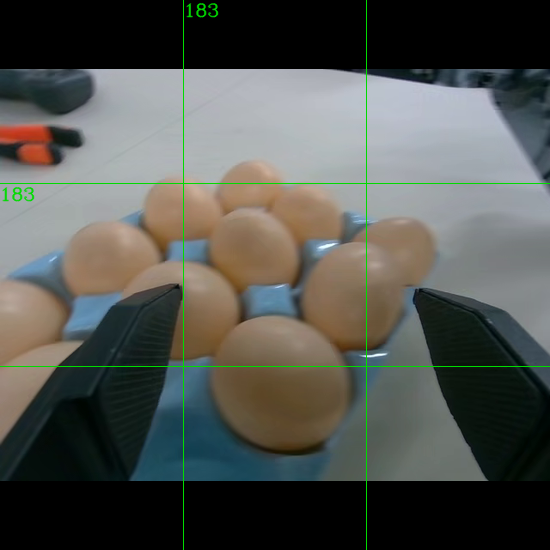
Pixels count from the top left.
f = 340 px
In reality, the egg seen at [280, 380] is 4.1 cm wide.
